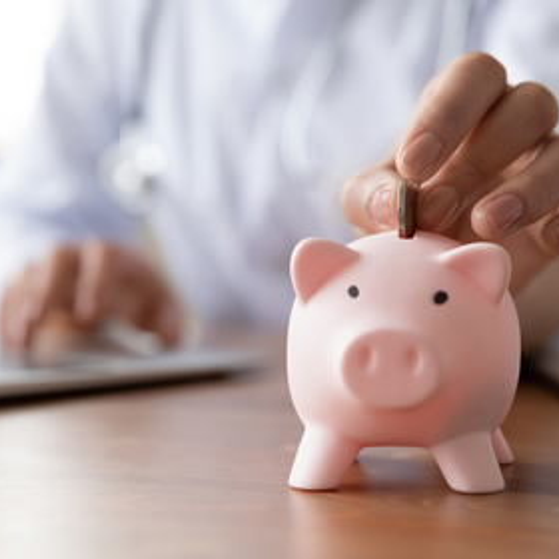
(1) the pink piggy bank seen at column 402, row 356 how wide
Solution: 3.9 in
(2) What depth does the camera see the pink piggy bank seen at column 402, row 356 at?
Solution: 19.1 in
